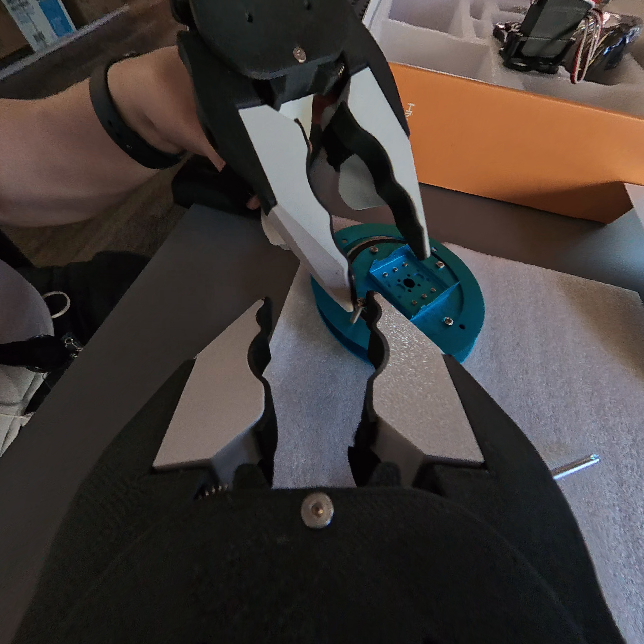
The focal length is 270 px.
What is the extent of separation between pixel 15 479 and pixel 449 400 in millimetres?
207

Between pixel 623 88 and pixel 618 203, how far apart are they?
10.2cm

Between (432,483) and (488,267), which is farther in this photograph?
(488,267)

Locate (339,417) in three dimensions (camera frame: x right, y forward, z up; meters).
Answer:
(0.010, 0.160, -0.057)

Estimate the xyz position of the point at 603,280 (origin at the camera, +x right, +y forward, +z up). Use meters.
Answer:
(0.242, 0.233, 0.035)

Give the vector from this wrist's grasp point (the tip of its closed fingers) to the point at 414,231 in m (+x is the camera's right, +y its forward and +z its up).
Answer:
(0.056, 0.005, 0.039)

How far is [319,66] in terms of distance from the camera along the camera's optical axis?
128 mm

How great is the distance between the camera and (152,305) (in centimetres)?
18.8

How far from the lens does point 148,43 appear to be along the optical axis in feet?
6.314

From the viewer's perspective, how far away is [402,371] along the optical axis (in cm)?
8.6

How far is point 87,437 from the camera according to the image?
0.147m

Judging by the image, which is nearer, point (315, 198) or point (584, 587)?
point (584, 587)

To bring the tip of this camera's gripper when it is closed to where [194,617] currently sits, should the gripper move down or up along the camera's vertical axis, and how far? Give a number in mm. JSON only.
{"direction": "down", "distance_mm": 56}

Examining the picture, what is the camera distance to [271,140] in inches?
4.67

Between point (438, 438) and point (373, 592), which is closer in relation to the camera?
point (373, 592)

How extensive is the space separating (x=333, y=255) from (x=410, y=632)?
120mm

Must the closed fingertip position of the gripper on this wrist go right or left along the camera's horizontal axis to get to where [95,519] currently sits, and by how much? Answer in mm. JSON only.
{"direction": "left", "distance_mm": 42}

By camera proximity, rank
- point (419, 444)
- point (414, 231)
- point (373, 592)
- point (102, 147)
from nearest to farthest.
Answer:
point (373, 592), point (419, 444), point (414, 231), point (102, 147)

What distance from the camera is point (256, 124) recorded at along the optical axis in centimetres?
11.6

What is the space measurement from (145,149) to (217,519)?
249 millimetres

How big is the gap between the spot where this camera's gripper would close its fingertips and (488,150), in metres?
0.218

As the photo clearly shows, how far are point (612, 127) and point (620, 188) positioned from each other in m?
0.064

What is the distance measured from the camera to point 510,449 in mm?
64

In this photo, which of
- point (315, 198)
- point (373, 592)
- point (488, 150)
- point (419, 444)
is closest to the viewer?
point (373, 592)

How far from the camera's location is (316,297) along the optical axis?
17.5 cm

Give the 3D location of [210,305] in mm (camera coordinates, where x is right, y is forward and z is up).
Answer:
(-79, 191, 12)

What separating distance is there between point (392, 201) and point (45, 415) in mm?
230
